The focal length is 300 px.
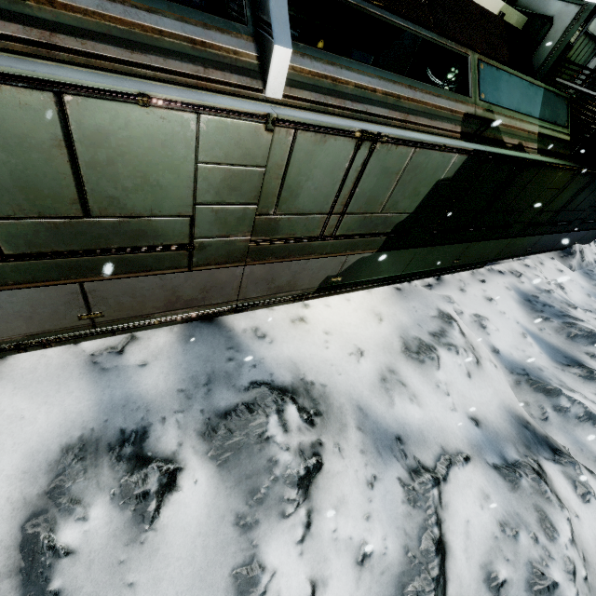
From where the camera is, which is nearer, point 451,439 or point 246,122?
point 246,122

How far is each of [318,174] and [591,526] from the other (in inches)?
240

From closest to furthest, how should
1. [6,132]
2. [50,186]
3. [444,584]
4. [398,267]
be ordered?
[6,132]
[50,186]
[444,584]
[398,267]

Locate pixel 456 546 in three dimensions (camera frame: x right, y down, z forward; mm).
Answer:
(1842, 2879, 3457)

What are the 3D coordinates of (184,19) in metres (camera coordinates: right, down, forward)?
(-0.93, -2.29, 2.45)

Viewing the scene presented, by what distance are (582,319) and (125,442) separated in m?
9.83

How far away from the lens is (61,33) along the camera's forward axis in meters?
2.06

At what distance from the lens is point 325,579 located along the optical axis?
288 cm

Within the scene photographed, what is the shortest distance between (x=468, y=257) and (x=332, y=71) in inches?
225

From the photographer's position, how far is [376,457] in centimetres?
381

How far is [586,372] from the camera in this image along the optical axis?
20.7 ft

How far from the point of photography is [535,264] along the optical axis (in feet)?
31.6

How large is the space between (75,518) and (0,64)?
3457mm

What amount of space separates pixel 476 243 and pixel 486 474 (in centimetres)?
478

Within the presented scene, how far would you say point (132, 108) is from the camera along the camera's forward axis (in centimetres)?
222

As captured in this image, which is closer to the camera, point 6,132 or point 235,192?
point 6,132

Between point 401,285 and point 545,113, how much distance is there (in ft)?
13.7

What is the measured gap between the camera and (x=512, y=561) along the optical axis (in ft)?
11.6

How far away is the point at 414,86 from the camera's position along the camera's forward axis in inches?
152

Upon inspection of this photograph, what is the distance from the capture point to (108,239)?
2891 millimetres

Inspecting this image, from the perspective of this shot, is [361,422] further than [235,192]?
Yes

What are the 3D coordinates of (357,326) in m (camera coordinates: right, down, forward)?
(1.07, 0.51, 5.38)

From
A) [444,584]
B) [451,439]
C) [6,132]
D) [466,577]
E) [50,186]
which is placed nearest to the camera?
[6,132]
